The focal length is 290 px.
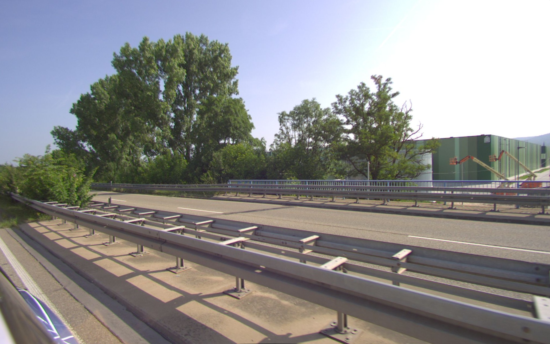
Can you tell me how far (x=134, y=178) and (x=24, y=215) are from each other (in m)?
35.2

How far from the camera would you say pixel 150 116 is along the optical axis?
42018 mm

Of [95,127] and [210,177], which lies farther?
[95,127]

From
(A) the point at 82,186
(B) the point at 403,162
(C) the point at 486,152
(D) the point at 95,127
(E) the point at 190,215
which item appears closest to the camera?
(A) the point at 82,186

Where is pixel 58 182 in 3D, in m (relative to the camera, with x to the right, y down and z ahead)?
(-7.77, 0.39, 10.46)

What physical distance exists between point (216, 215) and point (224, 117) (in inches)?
1050

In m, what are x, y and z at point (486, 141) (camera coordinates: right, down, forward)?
(56.57, -7.52, 74.99)

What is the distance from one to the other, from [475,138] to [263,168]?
74.8 metres

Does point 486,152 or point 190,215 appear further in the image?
point 486,152

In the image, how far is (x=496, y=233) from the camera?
309 inches

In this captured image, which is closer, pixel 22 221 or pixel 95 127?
pixel 22 221

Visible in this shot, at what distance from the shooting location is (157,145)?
40.0 meters

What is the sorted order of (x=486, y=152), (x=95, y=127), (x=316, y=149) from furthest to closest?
(x=486, y=152)
(x=95, y=127)
(x=316, y=149)

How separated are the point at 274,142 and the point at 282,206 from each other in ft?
54.2

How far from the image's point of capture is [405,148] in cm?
2188

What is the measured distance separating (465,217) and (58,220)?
46.7 ft

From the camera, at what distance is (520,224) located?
30.1ft

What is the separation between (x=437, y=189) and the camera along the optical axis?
38.1ft

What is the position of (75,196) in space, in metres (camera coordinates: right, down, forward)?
(-7.47, 0.93, 10.92)

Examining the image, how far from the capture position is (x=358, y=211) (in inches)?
508

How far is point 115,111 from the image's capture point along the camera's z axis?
60456 millimetres

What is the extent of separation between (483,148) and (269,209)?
83.1 meters

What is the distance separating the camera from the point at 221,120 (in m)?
38.5
